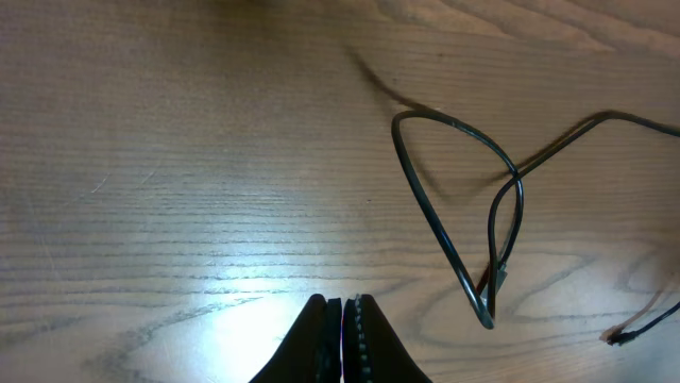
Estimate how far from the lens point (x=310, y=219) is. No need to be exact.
That's 23 cm.

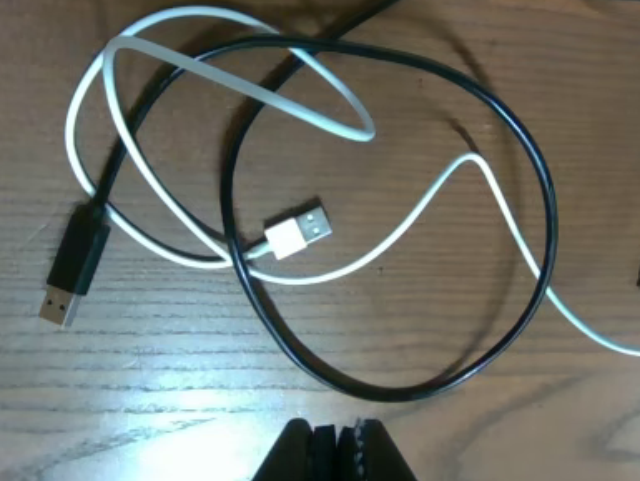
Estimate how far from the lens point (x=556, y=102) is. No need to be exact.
That's 25 cm.

